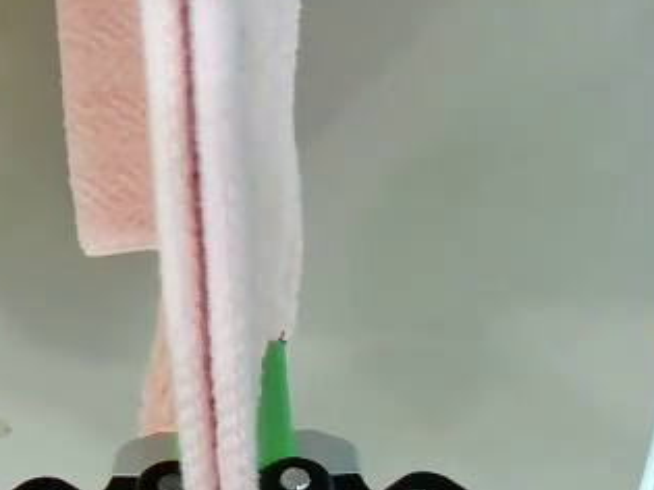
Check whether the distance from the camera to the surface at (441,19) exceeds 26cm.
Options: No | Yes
Yes
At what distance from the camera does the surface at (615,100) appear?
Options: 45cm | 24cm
45cm
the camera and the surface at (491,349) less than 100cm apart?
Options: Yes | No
Yes
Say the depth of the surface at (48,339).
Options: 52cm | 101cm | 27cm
52cm
